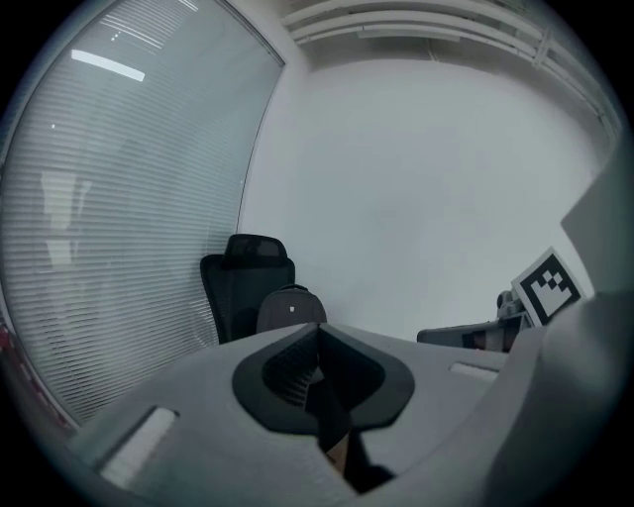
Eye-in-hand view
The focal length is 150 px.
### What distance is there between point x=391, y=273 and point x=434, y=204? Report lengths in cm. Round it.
It's about 43 centimetres.

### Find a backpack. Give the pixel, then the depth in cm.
x=290, y=308, 70 centimetres

